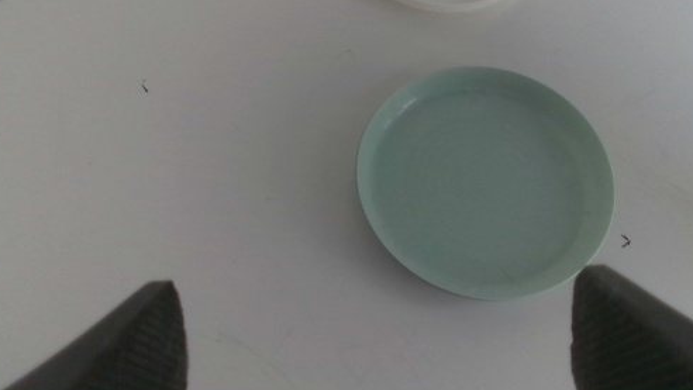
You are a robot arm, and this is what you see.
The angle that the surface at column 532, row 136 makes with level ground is 34°.
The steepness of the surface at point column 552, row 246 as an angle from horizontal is 16°.
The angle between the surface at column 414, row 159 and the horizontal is 14°.
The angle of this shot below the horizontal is 64°.
